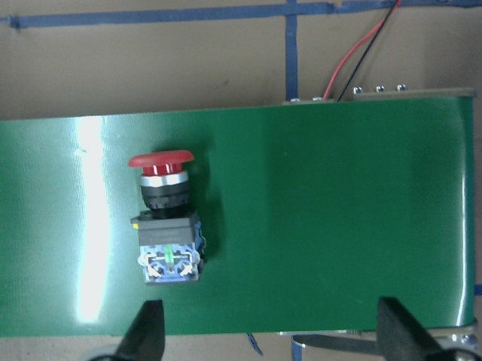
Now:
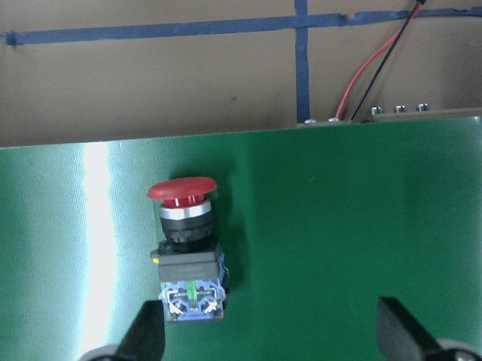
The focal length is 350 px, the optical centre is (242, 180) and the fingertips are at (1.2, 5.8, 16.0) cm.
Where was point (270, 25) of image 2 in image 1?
[262, 13]
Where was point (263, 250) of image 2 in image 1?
[239, 221]
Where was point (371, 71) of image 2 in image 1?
[357, 57]
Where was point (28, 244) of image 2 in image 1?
[19, 213]
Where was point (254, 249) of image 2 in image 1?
[231, 220]
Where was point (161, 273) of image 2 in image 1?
[140, 237]
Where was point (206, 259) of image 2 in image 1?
[182, 225]
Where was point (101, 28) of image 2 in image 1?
[101, 14]
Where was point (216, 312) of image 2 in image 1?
[191, 275]
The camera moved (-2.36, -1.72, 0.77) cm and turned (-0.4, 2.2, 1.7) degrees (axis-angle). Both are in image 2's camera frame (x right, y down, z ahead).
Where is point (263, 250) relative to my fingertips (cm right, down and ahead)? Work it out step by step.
In image 1: (239, 221)
Lens distortion: small
Without the rotation = (239, 221) rotated by (0.4, -2.2, -1.7) degrees = (227, 219)
Disparity in x = 227 - 263 = -36 px
Pixels from centre = 227 - 242 = -15 px
Depth = (focal length * move right - pixels from centre * move ahead) / disparity = (350 * (-2.36) - (-15) * 0.77) / (-36) = (-826 - (-11.55)) / (-36) = -814.45 / (-36) = 22.6 cm
Right of the camera = (x - centre x) * depth / focal length = (263 - 242) * 22.6 / 350 = 1.4 cm
Down from the camera = (y - centre y) * depth / focal length = (250 - 180) * 22.6 / 350 = 4.5 cm
Offset = (right, down, depth) - fingertips = (1.4, 4.5, 22.6) - (1.2, 5.8, 16.0) = (0.2, -1.3, 6.6) cm
Would closing now pinch that exact spot? no
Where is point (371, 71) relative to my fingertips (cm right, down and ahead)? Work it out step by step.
In image 1: (357, 57)
Lens distortion: small
Without the rotation = (357, 57) rotated by (0.4, -2.2, -1.7) degrees = (339, 53)
Disparity in x = 339 - 371 = -32 px
Pixels from centre = 339 - 242 = 97 px
Depth = (focal length * move right - pixels from centre * move ahead) / disparity = (350 * (-2.36) - 97 * 0.77) / (-32) = (-826 - 74.69) / (-32) = -900.69 / (-32) = 28.1 cm
Right of the camera = (x - centre x) * depth / focal length = (371 - 242) * 28.1 / 350 = 10.4 cm
Down from the camera = (y - centre y) * depth / focal length = (71 - 180) * 28.1 / 350 = -8.8 cm
Offset = (right, down, depth) - fingertips = (10.4, -8.8, 28.1) - (1.2, 5.8, 16.0) = (9.2, -14.6, 12.1) cm
Would closing now pinch that exact spot? no
